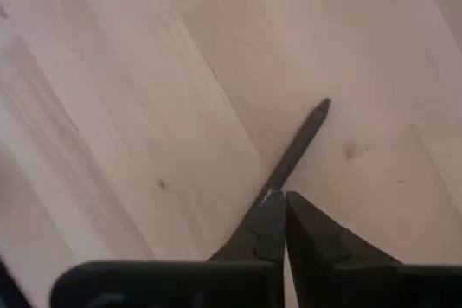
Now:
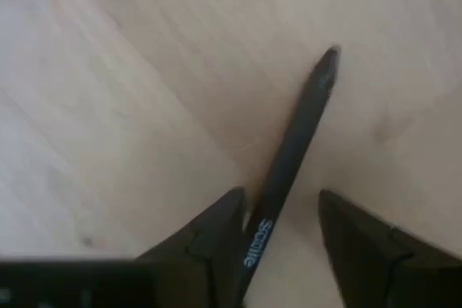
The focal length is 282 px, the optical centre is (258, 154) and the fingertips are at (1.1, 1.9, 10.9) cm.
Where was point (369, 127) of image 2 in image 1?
[342, 149]
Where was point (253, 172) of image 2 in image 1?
[269, 162]
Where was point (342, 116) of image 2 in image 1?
[326, 139]
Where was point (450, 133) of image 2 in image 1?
[390, 161]
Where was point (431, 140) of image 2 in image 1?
[378, 164]
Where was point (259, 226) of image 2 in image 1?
[268, 191]
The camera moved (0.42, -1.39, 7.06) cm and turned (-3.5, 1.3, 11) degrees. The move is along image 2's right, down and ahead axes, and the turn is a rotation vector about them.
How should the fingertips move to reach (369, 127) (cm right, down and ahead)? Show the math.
Match in image 1: (342, 149)
Lens distortion: small
Without the rotation = (342, 149) rotated by (3.5, -1.3, -11) degrees = (331, 117)
Disparity in x = 331 − 369 = -38 px
Pixels from centre = 331 − 258 = 73 px
Depth = (focal length × move right − pixels from centre × move ahead) ÷ disparity = (282 × 0.42 − 73 × 7.06) ÷ (-38) = (118.44 − 515.38) ÷ (-38) = -396.94 ÷ (-38) = 10.4 cm
Right of the camera = (x − centre x) × depth ÷ focal length = (369 − 258) × 10.4 ÷ 282 = 4.1 cm
Down from the camera = (y − centre y) × depth ÷ focal length = (127 − 154) × 10.4 ÷ 282 = -1.0 cm
From the fingertips = (right, down, depth) − fingertips = (4.1, -1.0, 10.4) − (1.1, 1.9, 10.9) = (3.0, -2.9, -0.5) cm
Would closing now pinch that exact spot? no
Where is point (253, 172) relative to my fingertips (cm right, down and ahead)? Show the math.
Match in image 1: (269, 162)
Lens distortion: small
Without the rotation = (269, 162) rotated by (3.5, -1.3, -11) degrees = (262, 143)
Disparity in y = 143 − 172 = -29 px
Pixels from centre = 143 − 154 = -11 px
Depth = (focal length × move down − pixels from centre × move ahead) ÷ disparity = (282 × (-1.39) − (-11) × 7.06) ÷ (-29) = (-391.98 − (-77.66)) ÷ (-29) = -314.32 ÷ (-29) = 10.8 cm
Right of the camera = (x − centre x) × depth ÷ focal length = (253 − 258) × 10.8 ÷ 282 = -0.2 cm
Down from the camera = (y − centre y) × depth ÷ focal length = (172 − 154) × 10.8 ÷ 282 = 0.7 cm
From the fingertips = (right, down, depth) − fingertips = (-0.2, 0.7, 10.8) − (1.1, 1.9, 10.9) = (-1.3, -1.2, -0.1) cm
Would closing now pinch that exact spot? maybe
